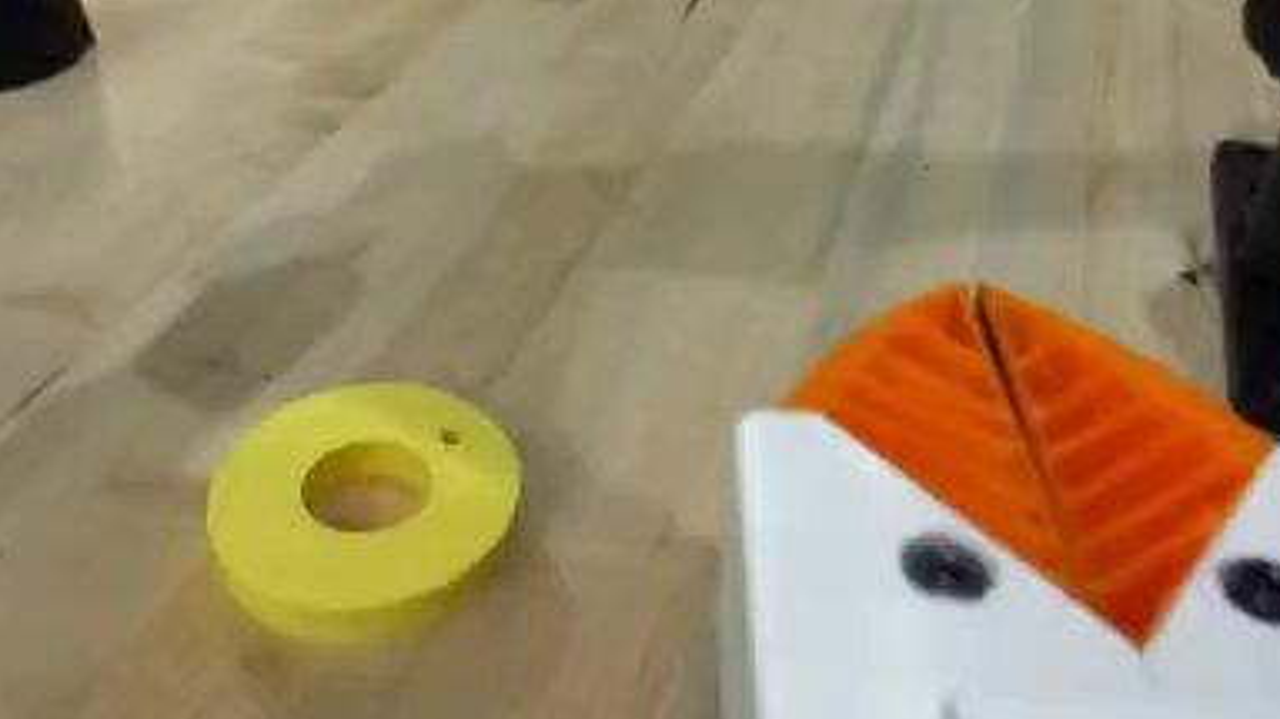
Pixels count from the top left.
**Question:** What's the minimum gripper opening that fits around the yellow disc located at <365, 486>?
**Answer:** approximately 8.6 cm

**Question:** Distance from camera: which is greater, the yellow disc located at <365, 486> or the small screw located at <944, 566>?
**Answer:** the yellow disc

